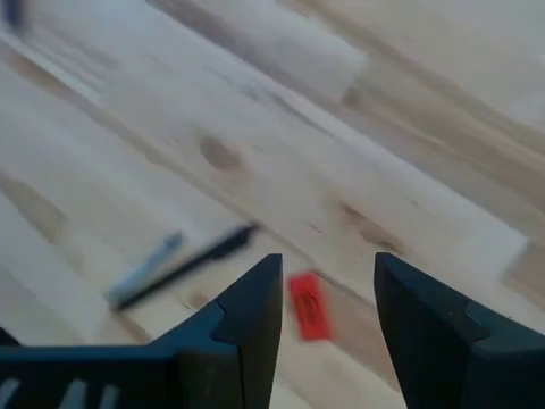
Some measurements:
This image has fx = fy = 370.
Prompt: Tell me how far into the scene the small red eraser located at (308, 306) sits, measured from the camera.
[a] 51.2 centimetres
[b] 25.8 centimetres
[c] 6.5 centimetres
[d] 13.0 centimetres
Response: b

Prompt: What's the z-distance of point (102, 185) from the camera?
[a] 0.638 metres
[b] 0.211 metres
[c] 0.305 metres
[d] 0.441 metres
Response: c

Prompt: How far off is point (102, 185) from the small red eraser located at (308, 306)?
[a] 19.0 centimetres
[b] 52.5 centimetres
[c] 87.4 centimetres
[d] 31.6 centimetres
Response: a

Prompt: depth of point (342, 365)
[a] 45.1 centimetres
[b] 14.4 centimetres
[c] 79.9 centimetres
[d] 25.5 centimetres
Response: d

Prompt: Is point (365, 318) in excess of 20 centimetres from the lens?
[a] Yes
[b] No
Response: a

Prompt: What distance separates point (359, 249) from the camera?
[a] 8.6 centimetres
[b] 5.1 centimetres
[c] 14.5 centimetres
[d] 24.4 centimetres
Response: d

